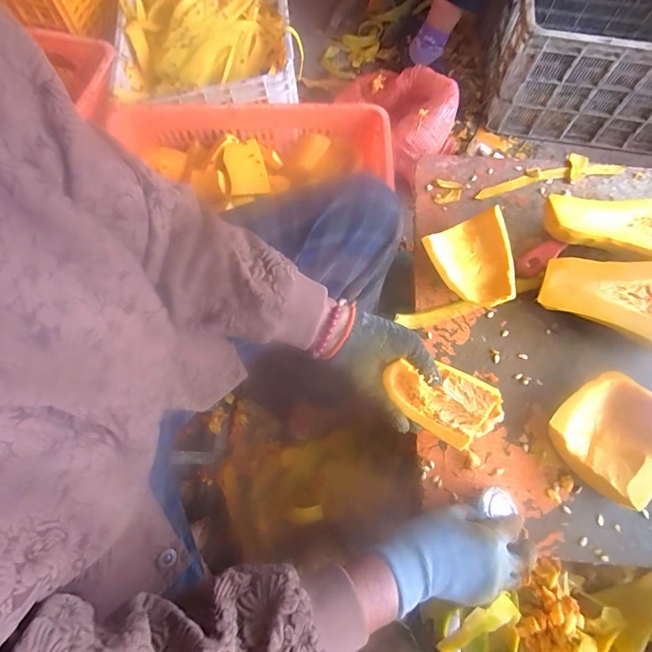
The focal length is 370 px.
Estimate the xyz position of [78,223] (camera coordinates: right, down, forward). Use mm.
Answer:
(-134, -56, 203)

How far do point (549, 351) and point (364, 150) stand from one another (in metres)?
0.496

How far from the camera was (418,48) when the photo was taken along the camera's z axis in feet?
3.408

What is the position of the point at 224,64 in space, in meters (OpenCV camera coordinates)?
(-0.208, -0.536, 0.764)

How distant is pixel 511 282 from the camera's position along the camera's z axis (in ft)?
1.687

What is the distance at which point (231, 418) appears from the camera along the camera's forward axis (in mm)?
770

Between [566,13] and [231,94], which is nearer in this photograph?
[231,94]

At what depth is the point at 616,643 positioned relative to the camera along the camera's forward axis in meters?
0.421

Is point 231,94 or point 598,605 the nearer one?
point 598,605

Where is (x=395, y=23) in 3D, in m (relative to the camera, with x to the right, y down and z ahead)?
(0.221, -0.965, 1.188)

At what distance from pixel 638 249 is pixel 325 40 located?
1121 mm

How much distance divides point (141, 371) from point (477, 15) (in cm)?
143.4

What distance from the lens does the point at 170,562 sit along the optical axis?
36.9 cm

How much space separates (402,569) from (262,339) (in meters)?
0.243

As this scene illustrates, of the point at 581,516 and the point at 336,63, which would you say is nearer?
the point at 581,516

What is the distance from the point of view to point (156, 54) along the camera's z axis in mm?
762

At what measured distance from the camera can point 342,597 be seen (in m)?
0.307

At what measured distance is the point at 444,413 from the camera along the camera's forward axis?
43.3 centimetres

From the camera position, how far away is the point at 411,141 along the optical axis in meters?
0.843

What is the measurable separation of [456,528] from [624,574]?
34.1 cm

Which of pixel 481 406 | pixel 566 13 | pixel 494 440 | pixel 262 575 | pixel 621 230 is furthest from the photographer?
pixel 566 13

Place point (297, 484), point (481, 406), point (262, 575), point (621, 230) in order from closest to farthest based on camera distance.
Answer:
1. point (262, 575)
2. point (481, 406)
3. point (621, 230)
4. point (297, 484)

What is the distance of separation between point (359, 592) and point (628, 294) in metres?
0.477
